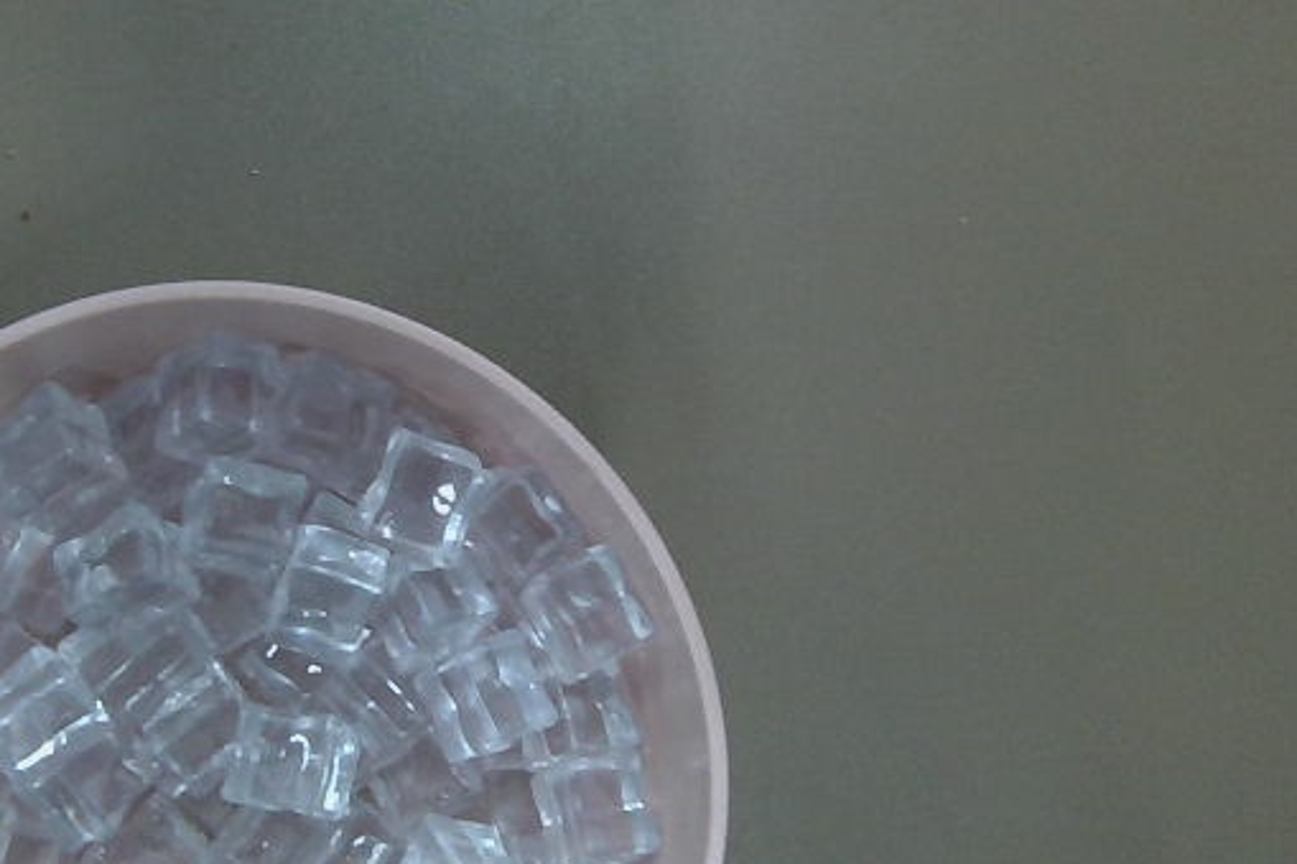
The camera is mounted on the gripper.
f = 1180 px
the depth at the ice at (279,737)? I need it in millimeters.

About 280 mm from the camera.

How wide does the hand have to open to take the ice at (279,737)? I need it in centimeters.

3.1 cm

